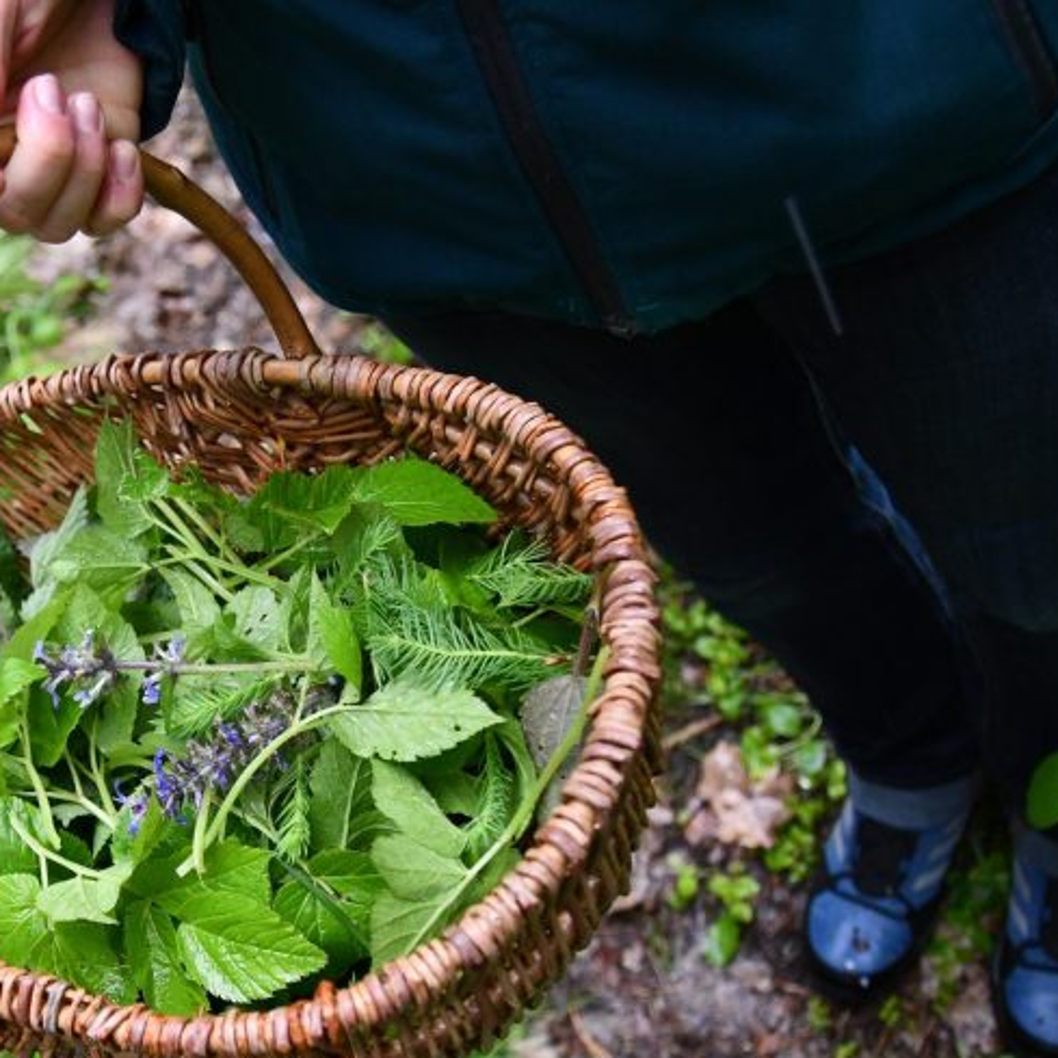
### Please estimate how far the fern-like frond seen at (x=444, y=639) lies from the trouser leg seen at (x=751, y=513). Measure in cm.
27.0 centimeters

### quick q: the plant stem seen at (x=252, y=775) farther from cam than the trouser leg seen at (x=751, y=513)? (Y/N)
N.

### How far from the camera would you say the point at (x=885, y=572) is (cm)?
121.6 centimeters from the camera.

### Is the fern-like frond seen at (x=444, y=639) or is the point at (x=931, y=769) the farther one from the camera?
The point at (x=931, y=769) is more distant.

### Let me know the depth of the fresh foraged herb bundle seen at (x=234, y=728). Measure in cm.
Close to 95.4 centimeters.

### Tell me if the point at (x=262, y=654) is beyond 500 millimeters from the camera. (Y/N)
Y.

